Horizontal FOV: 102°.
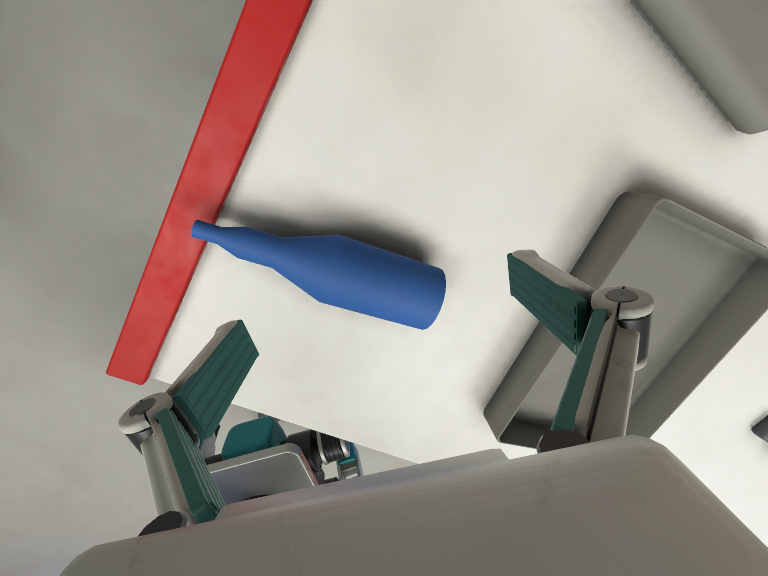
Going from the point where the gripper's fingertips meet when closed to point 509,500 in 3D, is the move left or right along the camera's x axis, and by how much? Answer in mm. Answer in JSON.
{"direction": "right", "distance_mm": 21}

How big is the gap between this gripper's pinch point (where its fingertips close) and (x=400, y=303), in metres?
0.123

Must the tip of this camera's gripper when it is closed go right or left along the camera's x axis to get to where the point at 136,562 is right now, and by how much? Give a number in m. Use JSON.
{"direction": "left", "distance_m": 0.033}

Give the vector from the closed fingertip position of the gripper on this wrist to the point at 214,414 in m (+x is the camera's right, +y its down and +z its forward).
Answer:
(-0.068, 0.044, -0.039)

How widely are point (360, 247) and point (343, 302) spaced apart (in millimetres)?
53

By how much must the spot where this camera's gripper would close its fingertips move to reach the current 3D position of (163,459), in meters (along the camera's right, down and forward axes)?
(-0.059, 0.040, -0.081)

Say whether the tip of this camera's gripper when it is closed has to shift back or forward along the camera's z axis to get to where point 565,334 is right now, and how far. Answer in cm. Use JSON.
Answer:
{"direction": "back", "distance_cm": 4.9}

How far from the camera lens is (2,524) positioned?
1446mm

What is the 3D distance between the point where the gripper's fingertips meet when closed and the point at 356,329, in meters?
0.211

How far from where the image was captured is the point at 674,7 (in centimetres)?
25.7

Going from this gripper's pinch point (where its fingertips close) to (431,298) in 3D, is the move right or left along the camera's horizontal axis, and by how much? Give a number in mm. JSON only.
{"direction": "right", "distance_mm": 49}

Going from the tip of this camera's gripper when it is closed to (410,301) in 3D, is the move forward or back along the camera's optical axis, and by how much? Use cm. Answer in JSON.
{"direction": "forward", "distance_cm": 12.2}

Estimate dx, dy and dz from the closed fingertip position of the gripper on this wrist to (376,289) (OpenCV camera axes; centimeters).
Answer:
(-0.3, -0.8, 11.3)

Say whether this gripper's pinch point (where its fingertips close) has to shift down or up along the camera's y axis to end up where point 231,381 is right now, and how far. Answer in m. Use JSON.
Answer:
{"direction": "down", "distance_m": 0.035}

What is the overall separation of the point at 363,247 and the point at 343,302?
0.054m

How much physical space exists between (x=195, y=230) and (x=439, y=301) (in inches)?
8.85

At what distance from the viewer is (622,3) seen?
0.905 ft

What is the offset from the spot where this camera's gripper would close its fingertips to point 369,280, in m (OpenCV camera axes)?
(-0.009, -0.017, 0.110)

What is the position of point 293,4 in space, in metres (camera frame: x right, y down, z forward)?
(-0.069, -0.216, 0.240)

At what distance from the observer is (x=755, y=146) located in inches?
13.68
